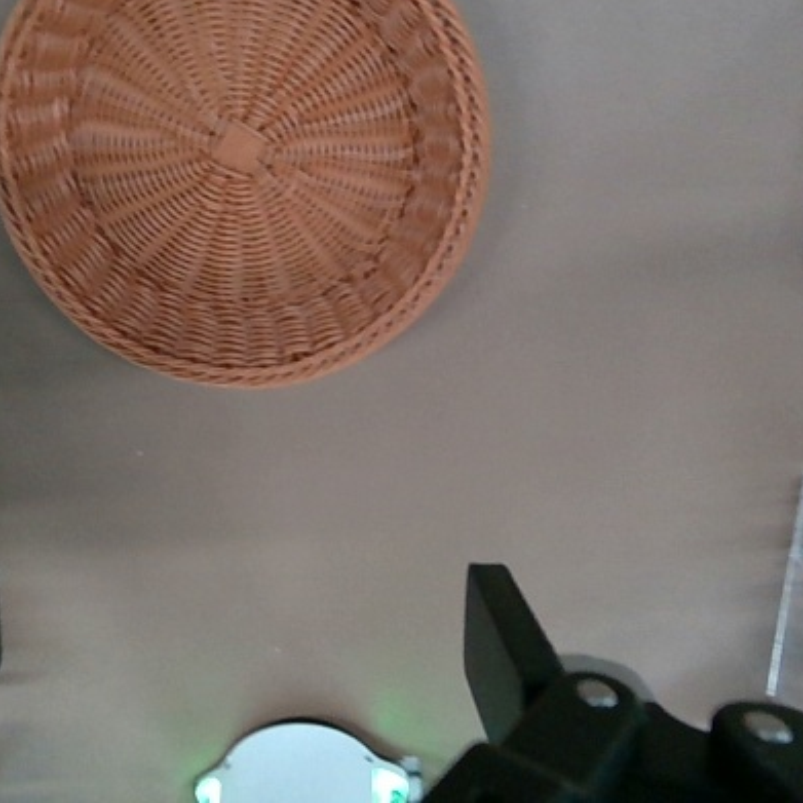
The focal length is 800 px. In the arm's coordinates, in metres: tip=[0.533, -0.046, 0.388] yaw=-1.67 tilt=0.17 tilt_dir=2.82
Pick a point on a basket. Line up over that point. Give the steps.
Basket: at (237, 157)
Spot straight below the gripper: (297, 211)
Error right in the image: about -0.038 m
Error up in the image: about 0.035 m
Image right, in the arm's axes = (cos(yaw), sin(yaw)) = (cos(-1.67), sin(-1.67)) = (-0.099, -0.995)
Image up, in the arm's axes = (-sin(yaw), cos(yaw)) = (0.995, -0.099)
Move = error right * image right + error up * image up = -0.038 * (-0.099, -0.995) + 0.035 * (0.995, -0.099) = (0.039, 0.034) m
Goal = tip + move = (0.533, -0.046) + (0.039, 0.034) = (0.572, -0.012) m
Distance to move = sqrt(0.039^2 + 0.034^2) = 0.052 m
Lined up before moving (within 0.02 m)? 0.052 >= 0.02, so no
